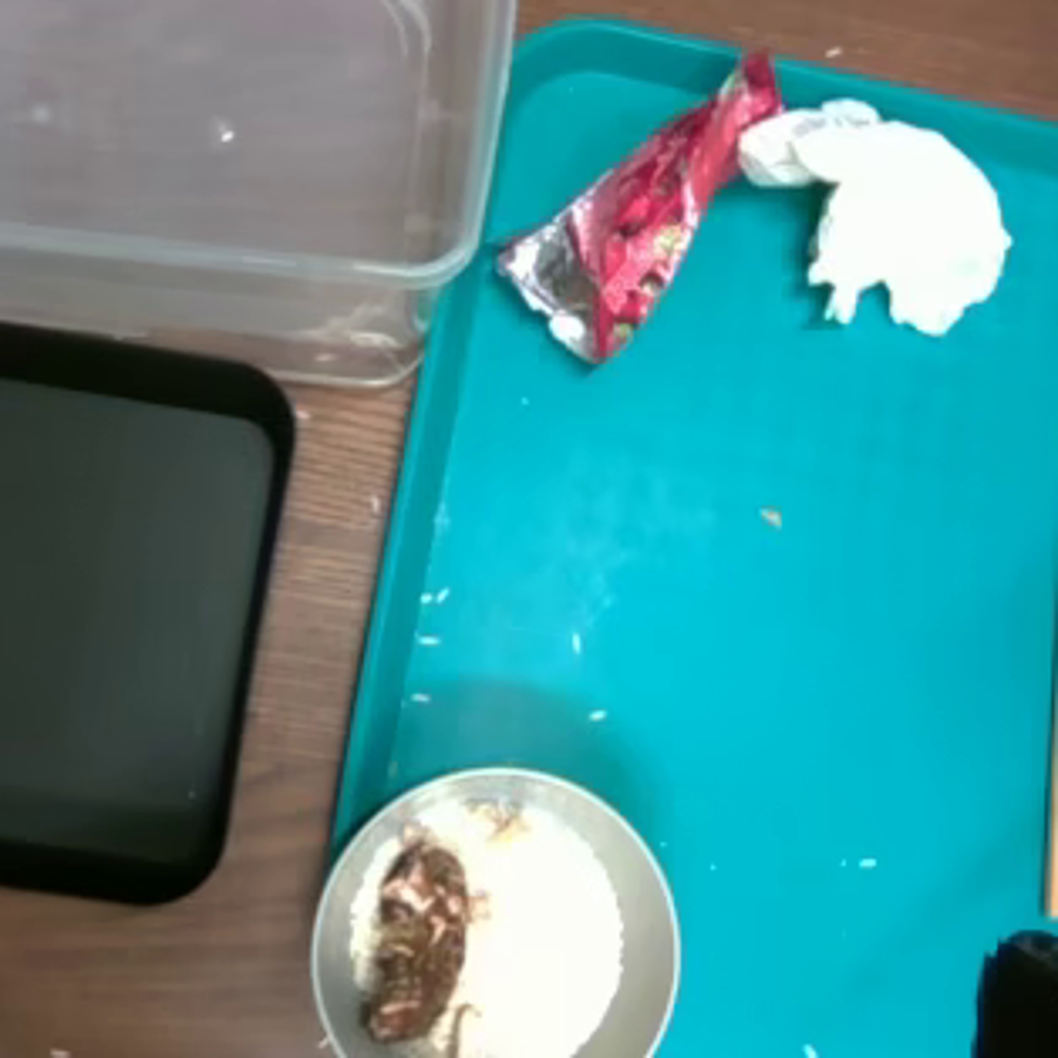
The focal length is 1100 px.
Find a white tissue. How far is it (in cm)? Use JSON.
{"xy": [911, 230], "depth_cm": 40.7}
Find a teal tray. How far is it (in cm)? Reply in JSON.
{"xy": [776, 682], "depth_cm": 41.8}
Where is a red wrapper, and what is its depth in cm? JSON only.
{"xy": [587, 267], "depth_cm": 40.5}
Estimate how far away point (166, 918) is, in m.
0.39
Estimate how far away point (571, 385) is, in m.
0.42
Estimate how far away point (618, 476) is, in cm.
42.1
